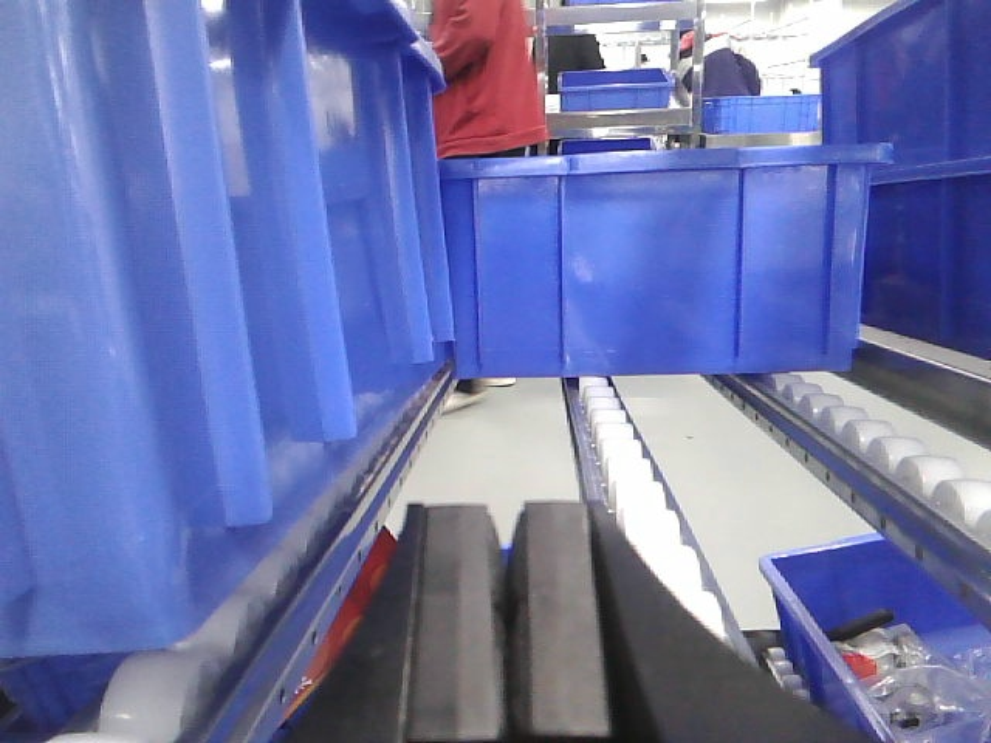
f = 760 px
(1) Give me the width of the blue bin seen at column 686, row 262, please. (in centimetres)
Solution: Probably around 16.5 cm.
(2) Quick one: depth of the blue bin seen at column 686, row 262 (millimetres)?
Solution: Maybe 609 mm.
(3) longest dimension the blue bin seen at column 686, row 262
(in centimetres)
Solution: About 31.5 cm, I think.
